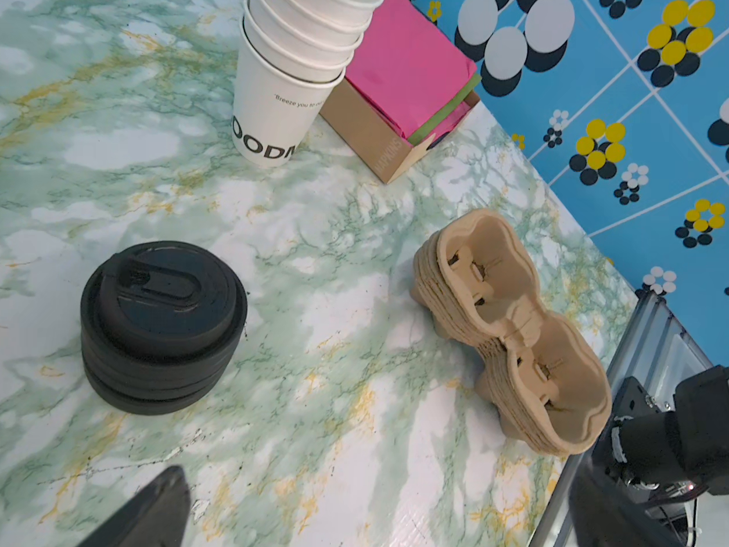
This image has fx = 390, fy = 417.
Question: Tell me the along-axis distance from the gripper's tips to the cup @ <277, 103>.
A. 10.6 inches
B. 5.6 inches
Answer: A

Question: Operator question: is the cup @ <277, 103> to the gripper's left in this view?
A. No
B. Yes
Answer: B

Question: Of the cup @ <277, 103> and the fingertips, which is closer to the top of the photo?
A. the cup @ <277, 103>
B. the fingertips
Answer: A

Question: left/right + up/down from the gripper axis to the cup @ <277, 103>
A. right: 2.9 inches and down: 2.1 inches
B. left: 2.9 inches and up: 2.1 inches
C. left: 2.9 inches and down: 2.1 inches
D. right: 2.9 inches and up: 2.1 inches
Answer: B

